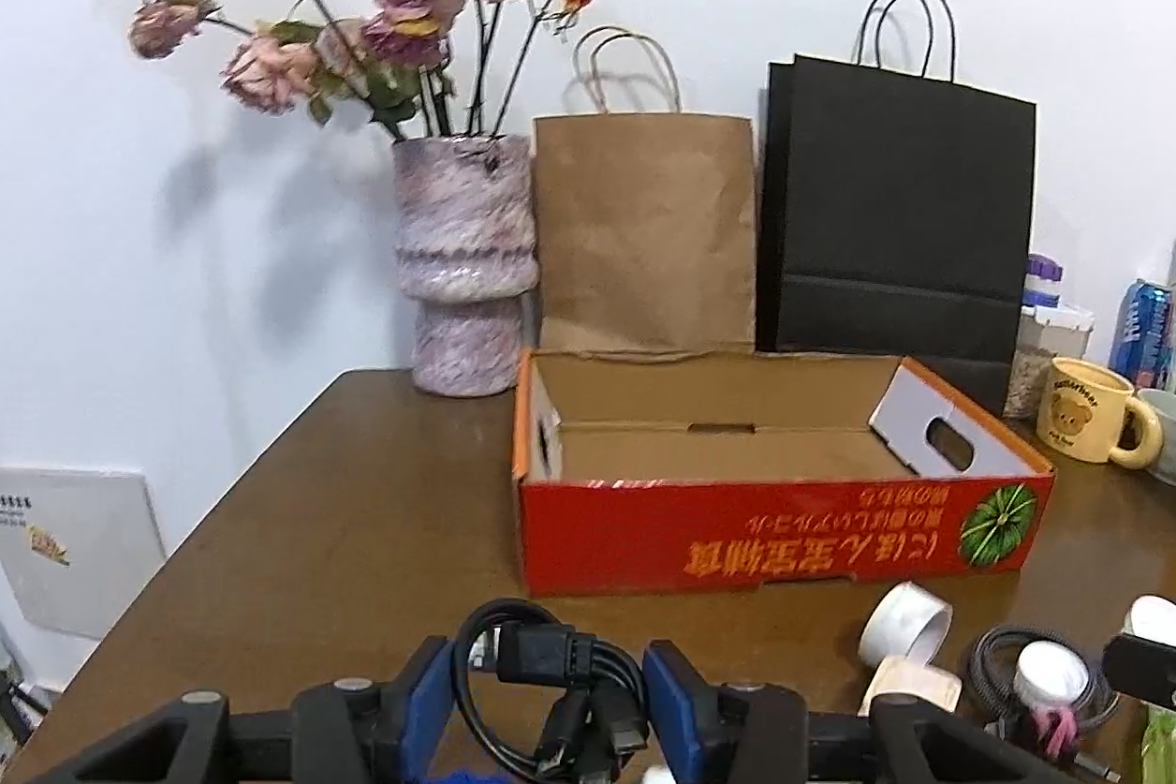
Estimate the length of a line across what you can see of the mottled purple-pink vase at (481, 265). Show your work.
True size ~ 12.1 cm
Edges: (398, 269), (536, 264)
Size in the image = sqrt((536 - 398)**2 + (269 - 264)**2) = 138 px
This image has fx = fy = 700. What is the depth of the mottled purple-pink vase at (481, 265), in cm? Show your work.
Distance from the camera = focal length * true size / size in the image = 700 * 12.1 / 138 = 61.4 cm
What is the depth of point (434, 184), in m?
0.54
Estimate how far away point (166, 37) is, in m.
0.44
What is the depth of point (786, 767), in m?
0.08
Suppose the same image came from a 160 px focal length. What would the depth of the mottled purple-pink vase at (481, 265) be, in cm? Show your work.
Distance from the camera = focal length * true size / size in the image = 160 * 12.1 / 138 = 14.0 cm
